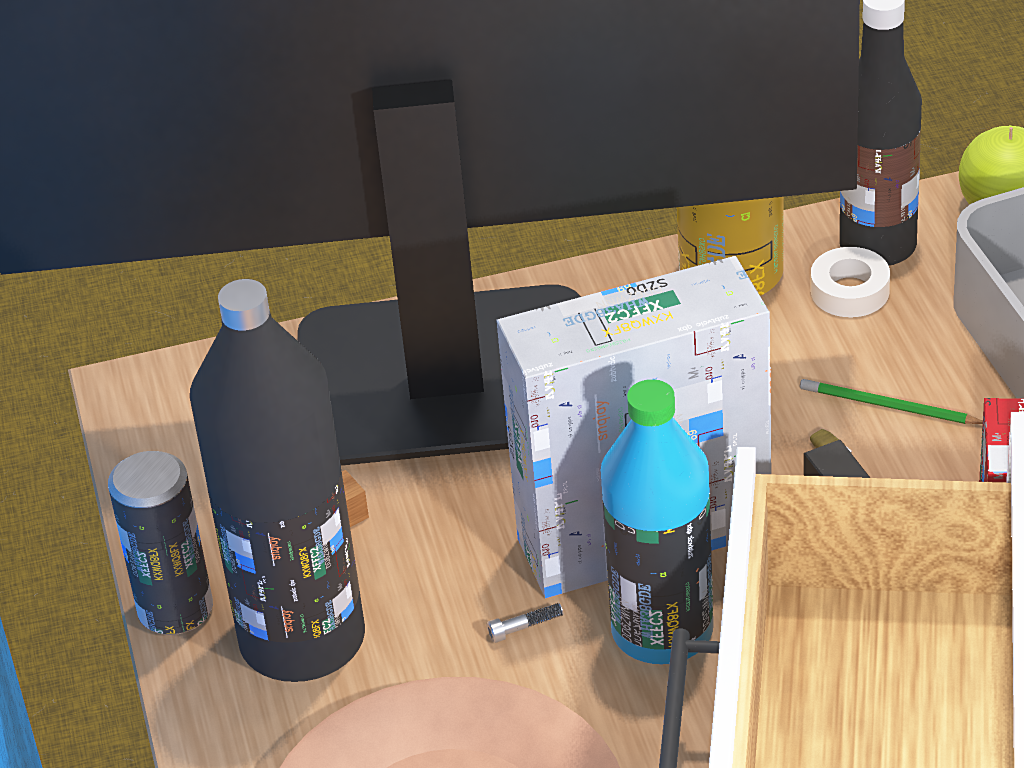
Input: How wide is the bottle at <656, 529> from the gripper's point of view in meters? Number only.
Output: 0.07
Input: How wide do my fingers need to spread to hold the roll of tape at <850, 295> in meters? Number only.
Output: 0.06
Input: Find the depth of the monitor at <405, 153>. (in meters) Number only.
Output: 1.99
Input: Report the depth value at the roll of tape at <850, 295>. (in meters) Number only.
Output: 2.19
